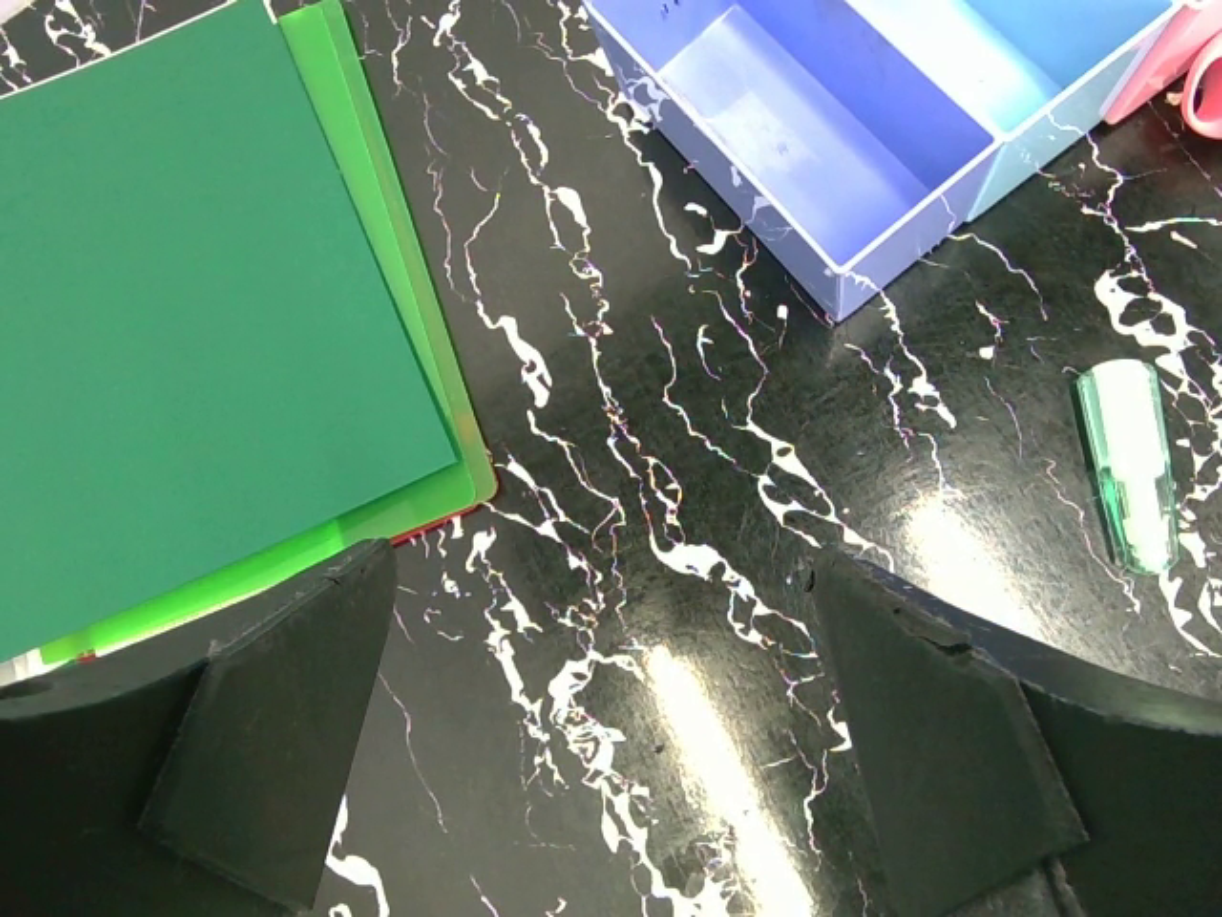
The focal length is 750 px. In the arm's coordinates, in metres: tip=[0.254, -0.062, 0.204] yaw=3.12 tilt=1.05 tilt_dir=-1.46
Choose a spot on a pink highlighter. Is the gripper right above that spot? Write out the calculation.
Pink highlighter: at (1148, 81)
Going straight down, the gripper lands at: (708, 581)
Error right in the image ≈ 0.187 m
Error up in the image ≈ 0.204 m
Image right, in the arm's axes = (cos(yaw), sin(yaw)) = (cos(3.12), sin(3.12)) = (-1.000, 0.022)
Image up, in the arm's axes = (-sin(yaw), cos(yaw)) = (-0.022, -1.000)
Move = error right * image right + error up * image up = 0.187 * (-1.000, 0.022) + 0.204 * (-0.022, -1.000) = (-0.191, -0.200) m
New position = tip + move = (0.254, -0.062) + (-0.191, -0.200) = (0.063, -0.262) m
Distance to move = sqrt((-0.191)^2 + (-0.200)^2) = 0.277 m
Lined up (within 0.02 m)? 0.277 >= 0.02, so no
